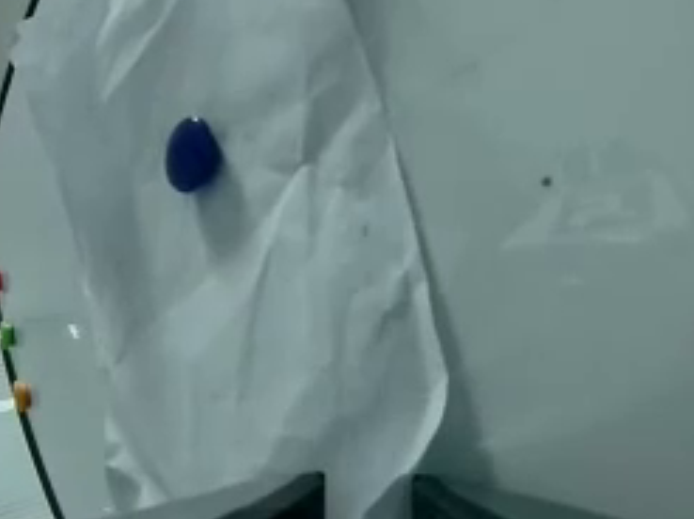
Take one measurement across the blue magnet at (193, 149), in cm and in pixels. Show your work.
Actual span ≈ 2.8 cm
Opposite edges: (193, 119), (193, 193)
Span in the image = 193 - 119 = 74 px
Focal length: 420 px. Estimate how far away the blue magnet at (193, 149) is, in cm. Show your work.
Depth = focal length · actual span / span in the image = 420 · 2.8 / 74 = 15.9 cm
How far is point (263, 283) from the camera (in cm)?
13.9
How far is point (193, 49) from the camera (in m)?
0.162
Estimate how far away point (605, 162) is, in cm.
8.4
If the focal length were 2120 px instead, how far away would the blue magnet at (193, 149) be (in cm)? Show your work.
Depth = focal length · actual span / span in the image = 2120 · 2.8 / 74 = 80.2 cm
